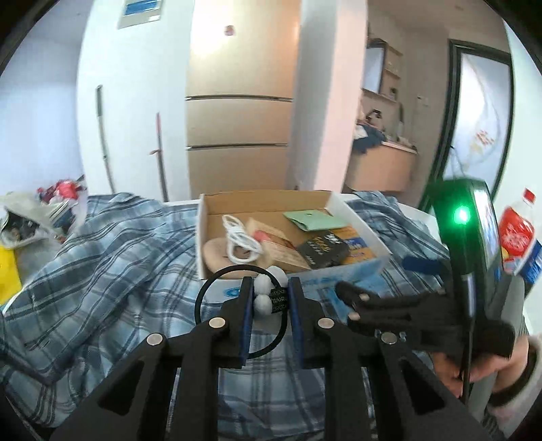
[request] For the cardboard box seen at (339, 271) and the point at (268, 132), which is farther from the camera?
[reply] The point at (268, 132).
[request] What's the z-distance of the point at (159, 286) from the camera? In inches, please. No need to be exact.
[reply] 8in.
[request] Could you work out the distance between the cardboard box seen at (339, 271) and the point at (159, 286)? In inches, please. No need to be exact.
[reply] 8in.
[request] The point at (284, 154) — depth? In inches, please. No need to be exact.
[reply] 41in.
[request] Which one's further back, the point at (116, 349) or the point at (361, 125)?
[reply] The point at (361, 125).
